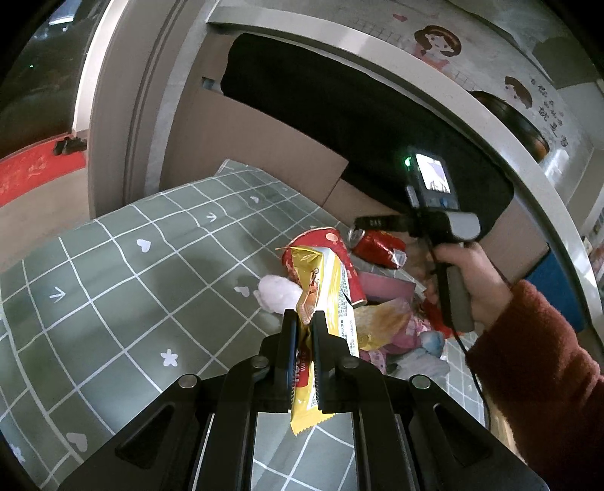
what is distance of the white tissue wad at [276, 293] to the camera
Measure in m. 0.191 m
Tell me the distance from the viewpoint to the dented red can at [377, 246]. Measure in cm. 35.3 cm
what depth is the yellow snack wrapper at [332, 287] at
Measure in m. 0.133 m
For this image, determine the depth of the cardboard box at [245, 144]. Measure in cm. 45.9 cm
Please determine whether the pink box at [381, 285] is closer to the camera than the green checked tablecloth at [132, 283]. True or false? False
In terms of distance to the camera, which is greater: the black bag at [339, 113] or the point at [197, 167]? The point at [197, 167]
